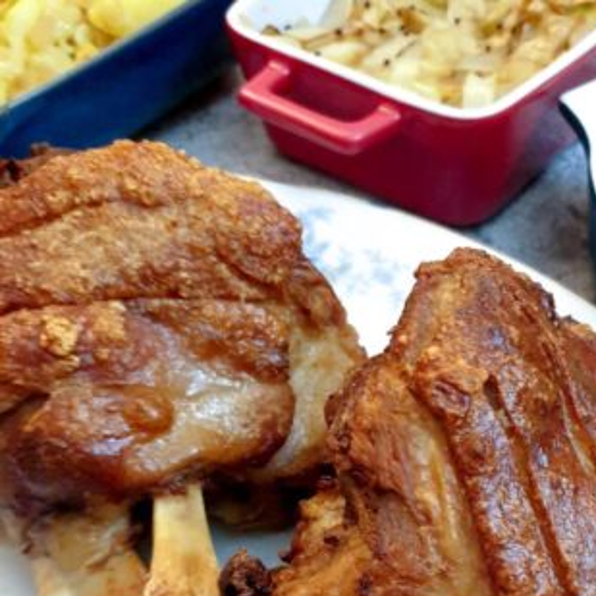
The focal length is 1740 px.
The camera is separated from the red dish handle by 0.56 metres.
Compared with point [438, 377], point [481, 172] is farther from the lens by 0.19 metres.
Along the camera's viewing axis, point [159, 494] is 0.43 metres out.
